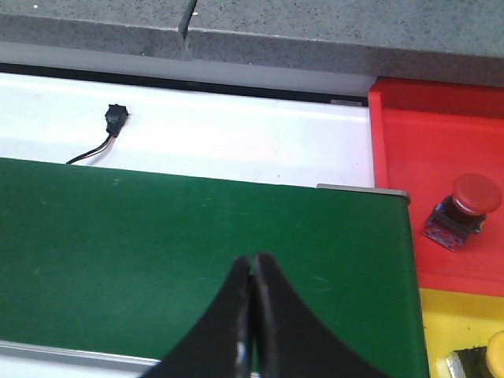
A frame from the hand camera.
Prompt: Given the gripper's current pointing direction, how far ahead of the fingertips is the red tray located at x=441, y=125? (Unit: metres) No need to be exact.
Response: About 0.36 metres

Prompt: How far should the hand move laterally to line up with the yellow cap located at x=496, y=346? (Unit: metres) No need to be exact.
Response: Right by 0.16 metres

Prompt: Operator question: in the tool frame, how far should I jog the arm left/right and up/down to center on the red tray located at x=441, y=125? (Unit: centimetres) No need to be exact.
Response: Right by 22 centimetres, down by 3 centimetres

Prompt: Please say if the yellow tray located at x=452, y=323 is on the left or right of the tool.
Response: Right

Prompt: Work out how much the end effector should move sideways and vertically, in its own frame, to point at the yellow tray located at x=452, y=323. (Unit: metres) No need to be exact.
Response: Right by 0.17 metres, down by 0.16 metres

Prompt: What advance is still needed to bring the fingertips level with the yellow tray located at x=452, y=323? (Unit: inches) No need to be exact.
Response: About 7 inches

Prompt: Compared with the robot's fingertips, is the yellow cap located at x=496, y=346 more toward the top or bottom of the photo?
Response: Bottom

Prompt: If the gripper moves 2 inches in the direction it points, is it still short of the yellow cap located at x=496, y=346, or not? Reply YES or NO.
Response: YES

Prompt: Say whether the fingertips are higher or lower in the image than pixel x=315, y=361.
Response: Higher

